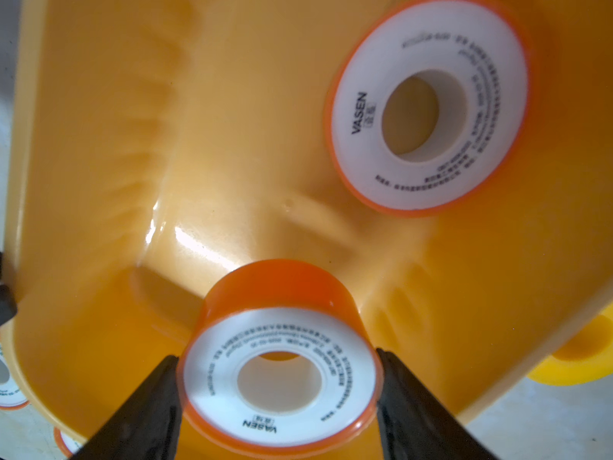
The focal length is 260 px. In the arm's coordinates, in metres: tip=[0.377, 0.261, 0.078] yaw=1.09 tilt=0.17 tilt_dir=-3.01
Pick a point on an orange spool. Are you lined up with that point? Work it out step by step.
Orange spool: at (347, 383)
Spot straight below the gripper: (291, 278)
Error right in the image ≈ 0.025 m
Error up in the image ≈ -0.004 m
Image right, in the arm's axes = (cos(yaw), sin(yaw)) = (cos(1.09), sin(1.09)) = (0.462, 0.887)
Image up, in the arm's axes = (-sin(yaw), cos(yaw)) = (-0.887, 0.462)
Move = error right · image right + error up · image up = 0.025 · (0.462, 0.887) + (-0.004) · (-0.887, 0.462) = (0.015, 0.020) m
Goal = tip + move = (0.377, 0.261) + (0.015, 0.020) = (0.392, 0.281) m
Length of the move = √(0.015² + 0.020²) = 0.025 m
Lined up (within 0.02 m)? 0.025 ≥ 0.02, so no
